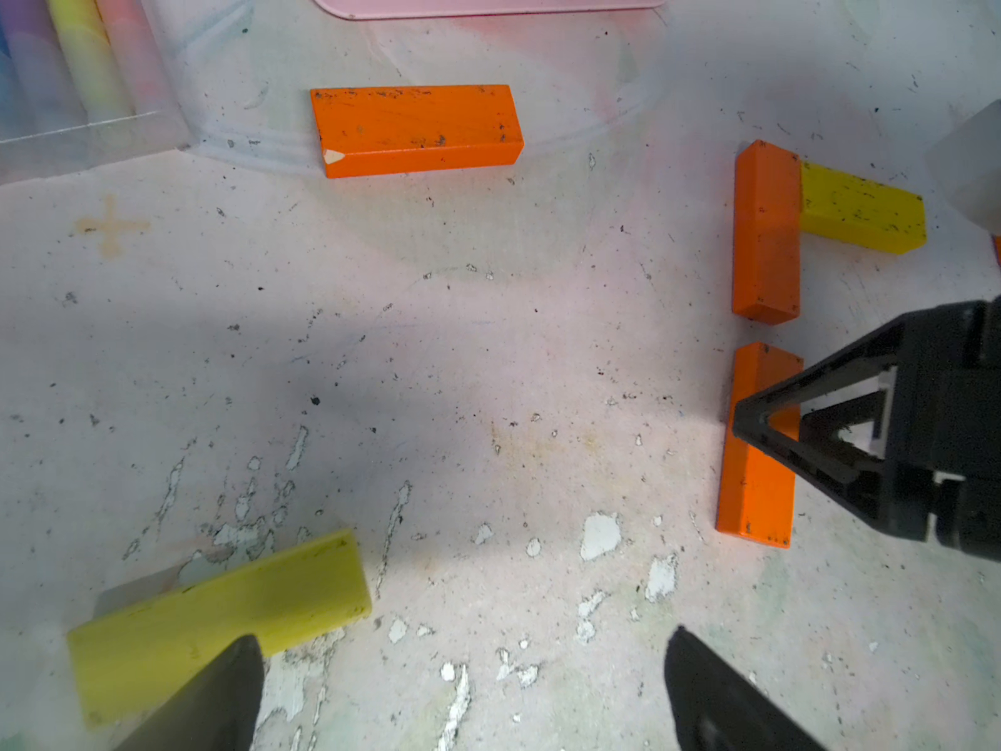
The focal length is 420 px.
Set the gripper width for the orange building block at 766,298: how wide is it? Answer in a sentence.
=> The physical width of the orange building block at 766,298 comes out to 3 centimeters.
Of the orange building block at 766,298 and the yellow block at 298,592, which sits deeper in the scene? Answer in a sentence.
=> Out of the orange building block at 766,298 and the yellow block at 298,592, the one further from the camera is the orange building block.
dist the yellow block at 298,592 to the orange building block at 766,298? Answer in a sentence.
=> The estimated distance from the orange building block at 766,298 to the yellow block at 298,592 is 24 centimeters.
